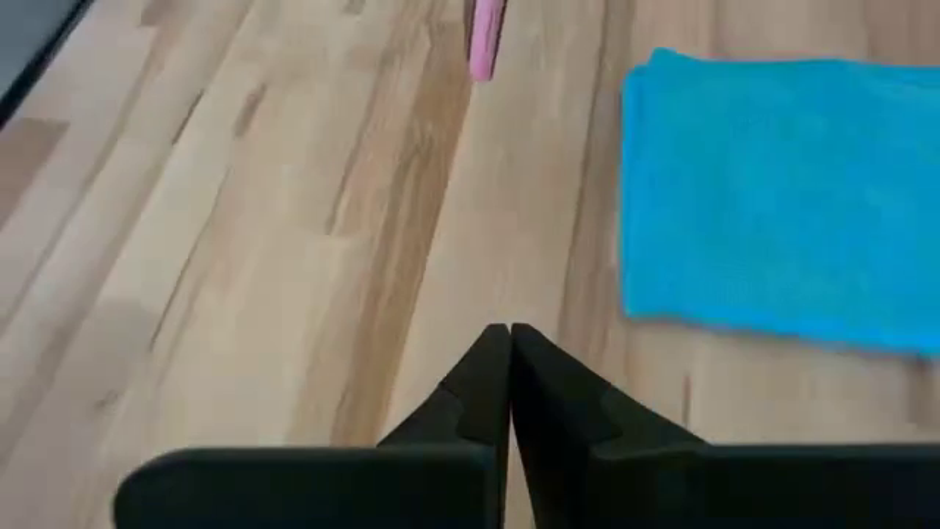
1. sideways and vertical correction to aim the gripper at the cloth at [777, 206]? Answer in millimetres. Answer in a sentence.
Depth aside, aligning with the cloth at [777, 206] needs a move of 128 mm to the right and 6 mm up.
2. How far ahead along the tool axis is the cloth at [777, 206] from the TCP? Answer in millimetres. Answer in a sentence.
The forward offset of the cloth at [777, 206] from the gripper's fingertips along the tool axis is 113 mm.
